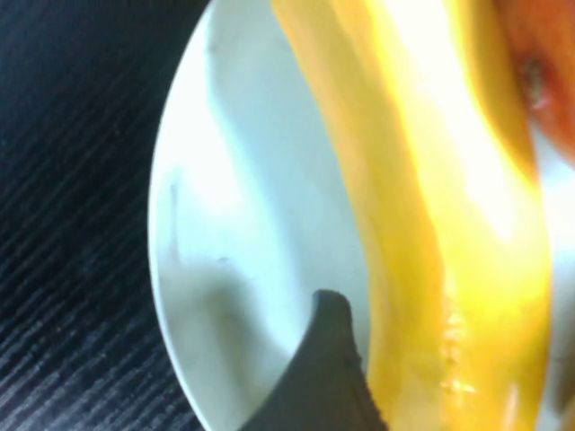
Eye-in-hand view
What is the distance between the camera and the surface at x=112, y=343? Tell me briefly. About 0.145 meters from the camera.
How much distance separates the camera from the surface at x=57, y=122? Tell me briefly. I'd estimate 0.133 meters.
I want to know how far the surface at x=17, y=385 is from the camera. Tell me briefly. Approximately 0.149 meters.
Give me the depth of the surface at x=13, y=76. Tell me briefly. Looks like 0.131 meters.
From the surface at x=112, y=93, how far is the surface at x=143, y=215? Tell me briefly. Close to 0.030 meters.
